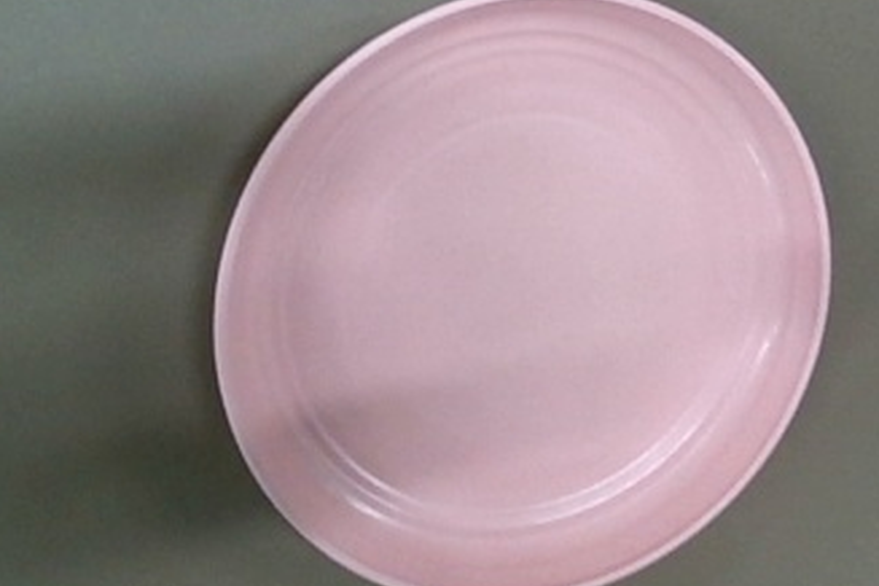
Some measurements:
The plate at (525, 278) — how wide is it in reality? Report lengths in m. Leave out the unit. 0.195
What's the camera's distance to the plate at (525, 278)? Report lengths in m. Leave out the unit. 0.340
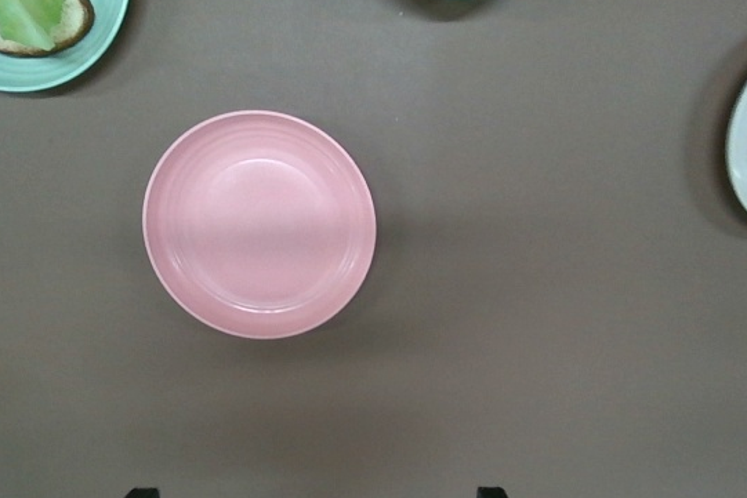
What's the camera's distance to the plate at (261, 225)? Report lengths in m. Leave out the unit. 0.481
